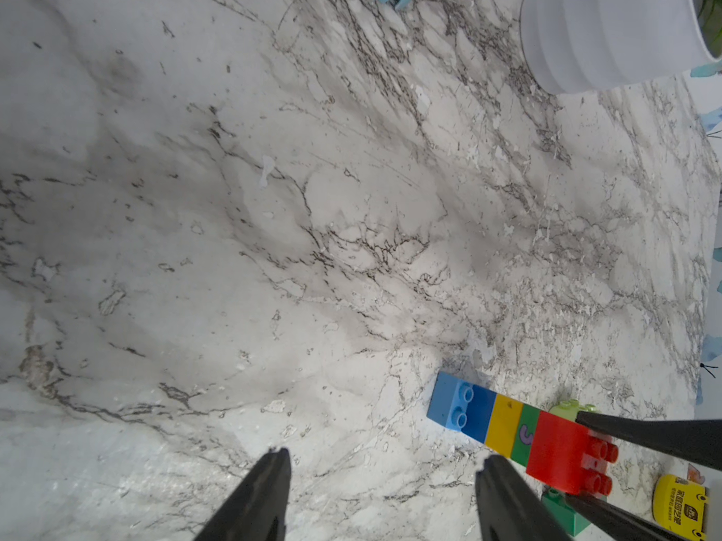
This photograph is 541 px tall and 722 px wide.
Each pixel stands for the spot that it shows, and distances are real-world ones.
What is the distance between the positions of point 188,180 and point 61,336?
7.7 centimetres

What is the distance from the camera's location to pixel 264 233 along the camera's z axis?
0.184 meters

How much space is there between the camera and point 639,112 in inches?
17.67

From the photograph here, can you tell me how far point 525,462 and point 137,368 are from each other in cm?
20.3

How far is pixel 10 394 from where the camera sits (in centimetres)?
13.6

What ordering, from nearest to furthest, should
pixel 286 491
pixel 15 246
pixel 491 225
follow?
1. pixel 286 491
2. pixel 15 246
3. pixel 491 225

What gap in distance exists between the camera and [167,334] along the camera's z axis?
162 millimetres

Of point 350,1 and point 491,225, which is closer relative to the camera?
point 350,1

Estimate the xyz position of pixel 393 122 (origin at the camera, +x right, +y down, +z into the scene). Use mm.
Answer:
(22, -90, 226)

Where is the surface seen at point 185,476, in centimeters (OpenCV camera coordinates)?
(-8.1, 8.9, 16.7)

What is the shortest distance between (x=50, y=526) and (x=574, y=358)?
1.330 feet

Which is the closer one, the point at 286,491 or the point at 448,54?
the point at 286,491

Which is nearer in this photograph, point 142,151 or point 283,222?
point 142,151

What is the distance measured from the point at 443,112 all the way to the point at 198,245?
187 mm

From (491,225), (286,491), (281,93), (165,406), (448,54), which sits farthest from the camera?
(491,225)

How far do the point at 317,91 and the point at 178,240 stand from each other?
4.21 inches

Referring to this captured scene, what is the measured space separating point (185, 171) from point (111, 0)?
6.8 centimetres

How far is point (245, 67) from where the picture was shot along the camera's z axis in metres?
0.178

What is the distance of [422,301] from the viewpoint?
0.793 feet

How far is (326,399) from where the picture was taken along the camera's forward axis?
20.3 centimetres

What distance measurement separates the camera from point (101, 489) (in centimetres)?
15.0

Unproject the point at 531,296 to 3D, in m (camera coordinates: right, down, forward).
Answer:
(0.157, 0.023, 0.312)

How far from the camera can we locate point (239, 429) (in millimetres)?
179
